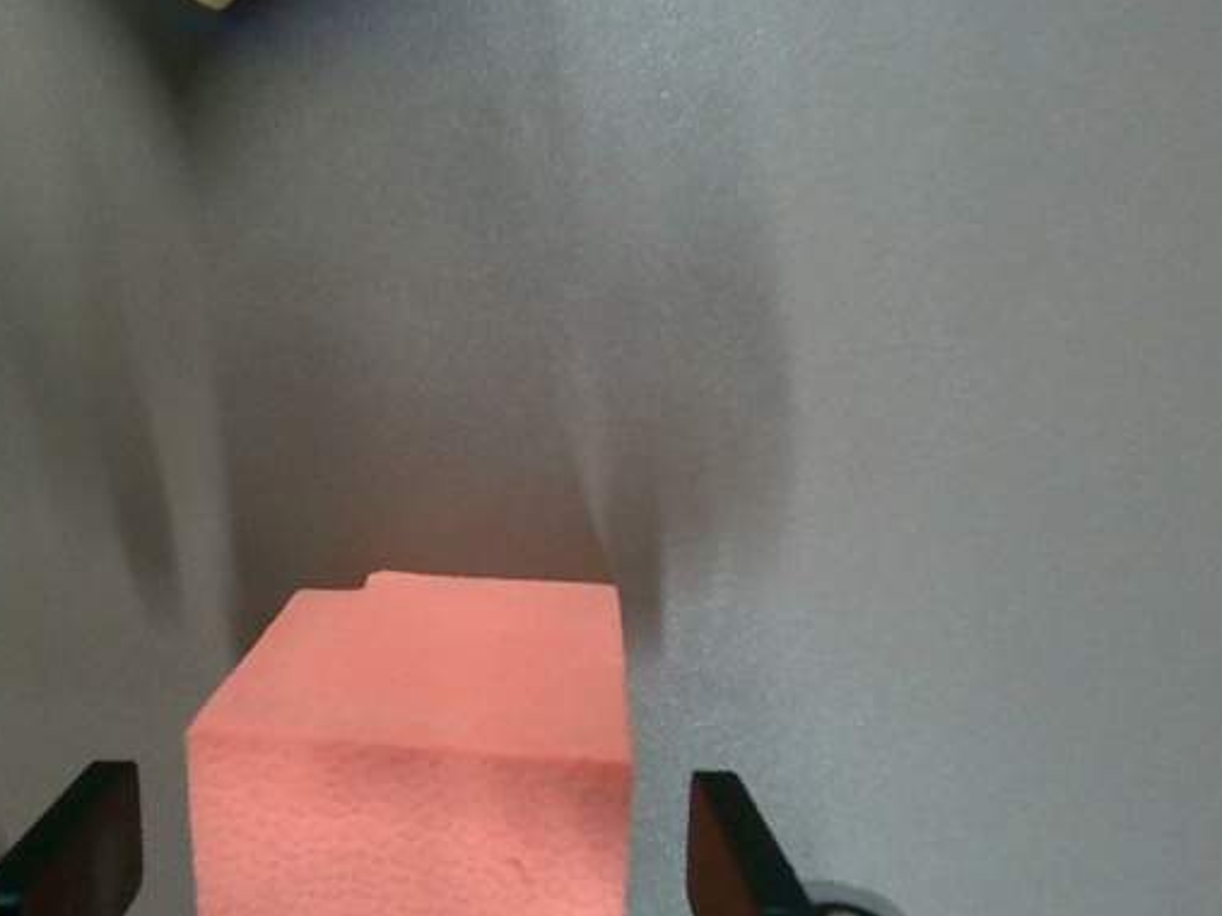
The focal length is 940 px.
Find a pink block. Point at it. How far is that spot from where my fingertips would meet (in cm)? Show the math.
Where the fingertips would meet: pixel (416, 819), depth ≈ 16.4 cm
Pink block: pixel (410, 762), depth ≈ 12.1 cm
Ahead = object depth - fingertip depth = 12.1 - 16.4 = -4.3 cm
Right of the fingertips ≈ 0.2 cm
Down from the fingertips ≈ -2.4 cm
Straight-line distance = √(ahead² + right² + down²) = √((-4.3)² + 0.2² + (-2.4)²) = 4.9 cm
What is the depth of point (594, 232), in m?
0.16
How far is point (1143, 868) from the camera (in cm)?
18.1
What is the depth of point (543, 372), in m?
0.17
